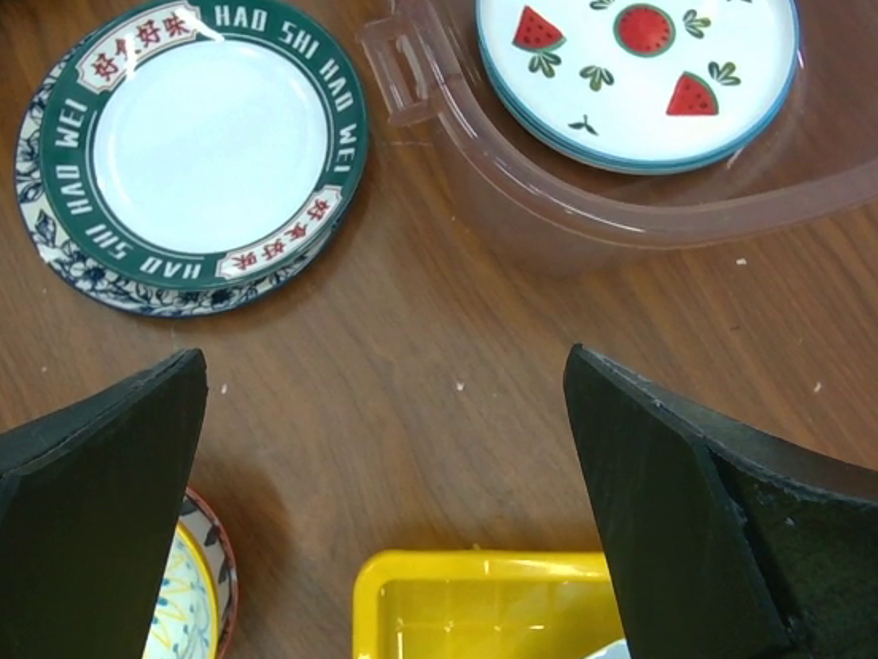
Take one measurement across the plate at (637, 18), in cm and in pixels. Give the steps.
Real size ≈ 20.5 cm
Edges: (479, 34), (799, 34)
Apparent size = 799 - 479 = 320 px
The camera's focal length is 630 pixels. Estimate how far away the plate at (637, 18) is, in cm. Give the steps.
Depth = focal length * real size / apparent size = 630 * 20.5 / 320 = 40.4 cm
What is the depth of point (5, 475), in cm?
7.5
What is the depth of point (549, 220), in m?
0.235
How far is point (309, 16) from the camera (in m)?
0.395
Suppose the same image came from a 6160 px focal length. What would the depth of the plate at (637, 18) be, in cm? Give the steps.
Depth = focal length * real size / apparent size = 6160 * 20.5 / 320 = 394.6 cm
